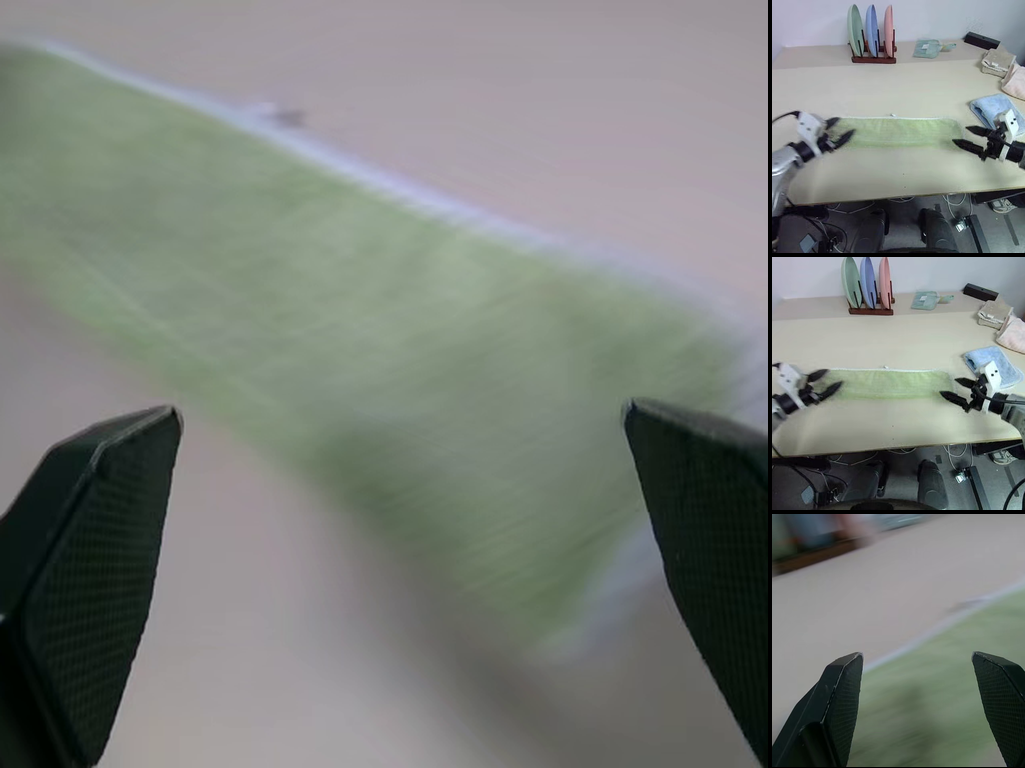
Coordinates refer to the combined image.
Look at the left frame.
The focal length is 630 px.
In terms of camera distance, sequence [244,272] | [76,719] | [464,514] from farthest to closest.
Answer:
[244,272], [464,514], [76,719]

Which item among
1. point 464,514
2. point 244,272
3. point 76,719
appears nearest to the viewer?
point 76,719

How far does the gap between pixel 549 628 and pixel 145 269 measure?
18.4cm

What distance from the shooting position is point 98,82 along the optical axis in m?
0.333

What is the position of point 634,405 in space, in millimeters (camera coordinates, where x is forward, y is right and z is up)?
(100, 39, -3)

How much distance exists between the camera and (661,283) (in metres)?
0.182

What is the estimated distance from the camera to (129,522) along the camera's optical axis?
0.249 ft

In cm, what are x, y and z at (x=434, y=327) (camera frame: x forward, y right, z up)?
(18.9, 1.5, 1.7)

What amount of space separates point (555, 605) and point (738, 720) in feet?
0.207

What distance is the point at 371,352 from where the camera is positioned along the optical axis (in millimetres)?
189

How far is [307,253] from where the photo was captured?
0.714 ft

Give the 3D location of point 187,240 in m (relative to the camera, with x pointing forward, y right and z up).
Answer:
(0.235, -0.074, 0.054)

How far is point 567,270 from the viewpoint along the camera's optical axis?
0.192m

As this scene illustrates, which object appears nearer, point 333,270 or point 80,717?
point 80,717

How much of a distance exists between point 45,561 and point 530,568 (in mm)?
111

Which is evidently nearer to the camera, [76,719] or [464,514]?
[76,719]

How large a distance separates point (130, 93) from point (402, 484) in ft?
0.897

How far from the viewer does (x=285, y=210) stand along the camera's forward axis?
234 mm

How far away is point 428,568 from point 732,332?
10.0cm

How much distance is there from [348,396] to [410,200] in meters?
0.083

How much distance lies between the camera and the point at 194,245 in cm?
23.3

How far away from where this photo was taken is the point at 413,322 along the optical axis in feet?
0.630

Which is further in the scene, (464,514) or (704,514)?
(464,514)
